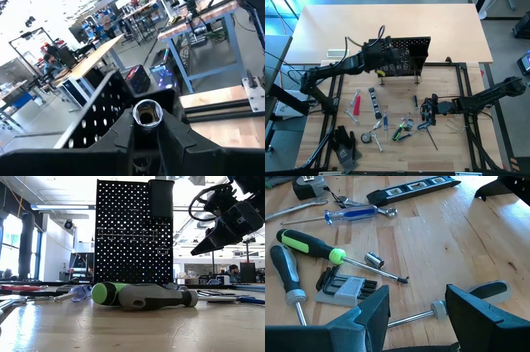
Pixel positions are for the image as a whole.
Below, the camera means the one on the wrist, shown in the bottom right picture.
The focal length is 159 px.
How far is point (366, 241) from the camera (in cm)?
26.8
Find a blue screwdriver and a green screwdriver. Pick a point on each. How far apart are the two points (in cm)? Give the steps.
Blue screwdriver: pixel (350, 214), depth ~ 29.0 cm
Green screwdriver: pixel (310, 246), depth ~ 22.8 cm
Offset across the image ~ 7.5 cm
Depth offset = 29.0 - 22.8 = 6.2 cm
Distance = sqrt(offset across the image**2 + depth offset**2) = sqrt(7.5**2 + 6.2**2) = 9.7 cm
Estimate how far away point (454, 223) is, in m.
0.301
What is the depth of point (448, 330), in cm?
18.4
